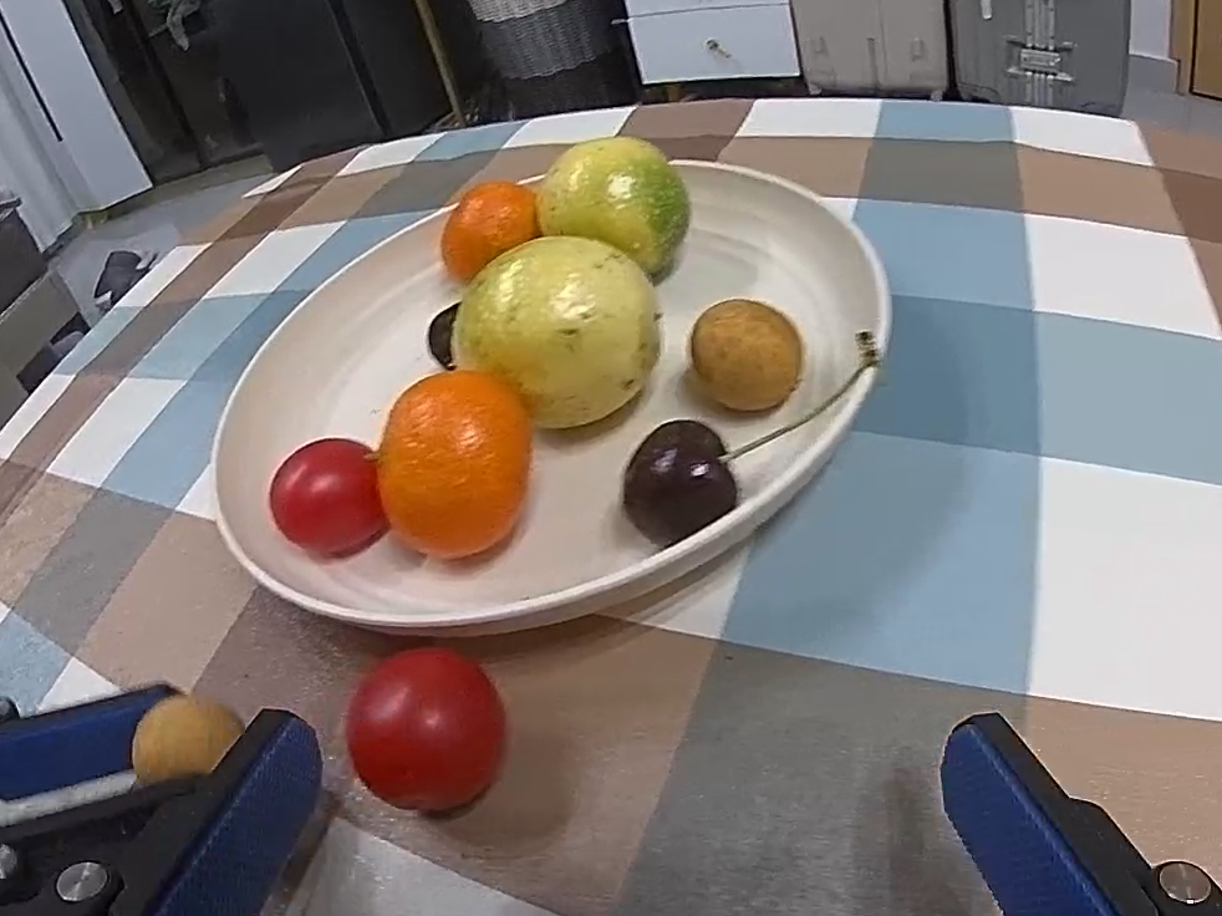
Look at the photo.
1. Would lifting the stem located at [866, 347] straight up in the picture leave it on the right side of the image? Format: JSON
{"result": "yes"}
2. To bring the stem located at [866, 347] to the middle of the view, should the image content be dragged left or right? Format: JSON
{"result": "left"}
